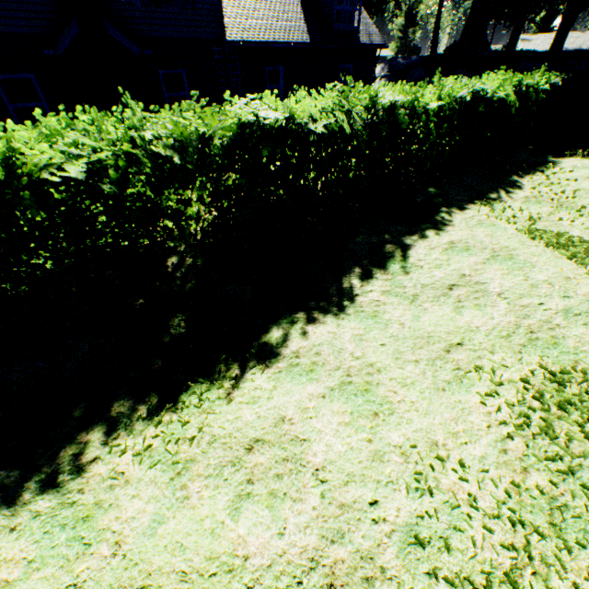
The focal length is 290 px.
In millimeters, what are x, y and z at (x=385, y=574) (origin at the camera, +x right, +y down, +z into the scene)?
(678, 2095, 2201)

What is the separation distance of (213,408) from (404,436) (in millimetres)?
2101

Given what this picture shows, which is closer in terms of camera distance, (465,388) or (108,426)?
(108,426)

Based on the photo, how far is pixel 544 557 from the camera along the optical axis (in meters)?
2.29

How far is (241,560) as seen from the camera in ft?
7.65

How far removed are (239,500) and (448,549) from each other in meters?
1.73

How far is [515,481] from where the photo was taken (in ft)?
8.88

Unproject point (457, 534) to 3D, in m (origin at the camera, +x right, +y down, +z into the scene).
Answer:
(1.32, 1.94, 2.38)

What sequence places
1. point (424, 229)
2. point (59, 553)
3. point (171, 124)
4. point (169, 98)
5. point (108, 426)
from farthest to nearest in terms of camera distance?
point (169, 98) → point (424, 229) → point (171, 124) → point (108, 426) → point (59, 553)

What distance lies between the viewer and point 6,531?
2.43 meters

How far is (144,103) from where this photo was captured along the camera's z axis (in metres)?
11.0

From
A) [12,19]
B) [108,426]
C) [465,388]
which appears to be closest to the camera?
[108,426]

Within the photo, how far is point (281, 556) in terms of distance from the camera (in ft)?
7.63

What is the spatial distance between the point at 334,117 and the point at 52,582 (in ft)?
22.4

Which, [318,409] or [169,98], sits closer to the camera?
[318,409]

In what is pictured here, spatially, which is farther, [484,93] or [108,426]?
[484,93]

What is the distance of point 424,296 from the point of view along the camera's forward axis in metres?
4.90

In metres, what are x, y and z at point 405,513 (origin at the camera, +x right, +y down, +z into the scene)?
(0.93, 1.84, 2.47)

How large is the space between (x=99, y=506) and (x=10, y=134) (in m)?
3.72

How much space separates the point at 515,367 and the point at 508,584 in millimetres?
2361

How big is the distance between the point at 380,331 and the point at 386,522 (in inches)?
92.0

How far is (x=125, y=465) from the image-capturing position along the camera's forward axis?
2951 millimetres

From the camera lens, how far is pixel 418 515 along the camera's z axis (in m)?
2.45
